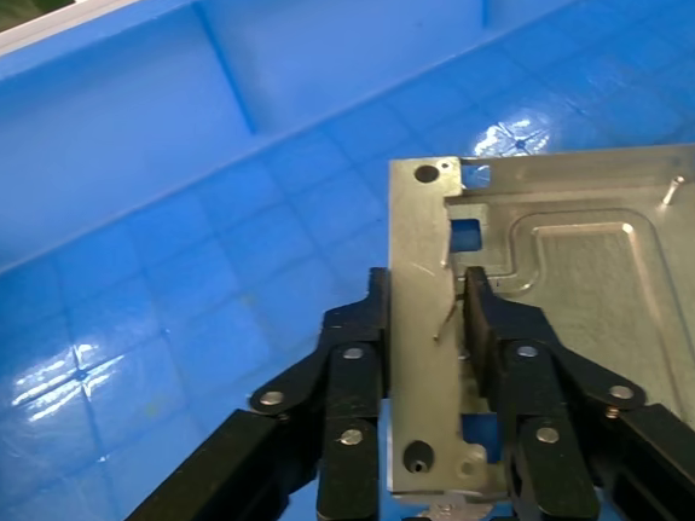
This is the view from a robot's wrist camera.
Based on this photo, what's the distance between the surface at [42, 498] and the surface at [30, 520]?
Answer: ~0.9 centimetres
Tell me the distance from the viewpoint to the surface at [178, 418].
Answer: Roughly 24.5 centimetres from the viewpoint.
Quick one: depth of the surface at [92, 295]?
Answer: It's about 30.1 centimetres away.
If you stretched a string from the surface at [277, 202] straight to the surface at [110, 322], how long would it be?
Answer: About 11.0 centimetres apart.
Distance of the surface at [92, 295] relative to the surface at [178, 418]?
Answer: 10.0 centimetres
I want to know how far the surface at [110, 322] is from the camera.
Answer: Looks like 28.6 centimetres.
